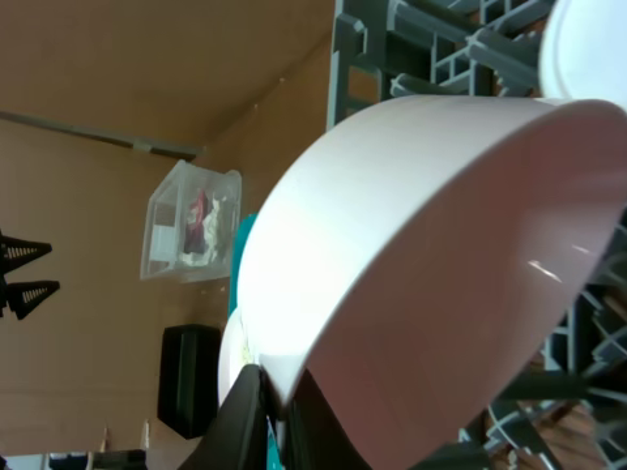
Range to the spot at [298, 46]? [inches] 22.2 in
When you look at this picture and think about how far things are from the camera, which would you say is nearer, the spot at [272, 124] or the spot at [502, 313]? the spot at [502, 313]
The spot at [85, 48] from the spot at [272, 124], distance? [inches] 12.0 in
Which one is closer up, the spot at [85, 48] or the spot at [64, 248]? the spot at [85, 48]
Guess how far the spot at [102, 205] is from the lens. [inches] 39.2 in
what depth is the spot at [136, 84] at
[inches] 27.5 in
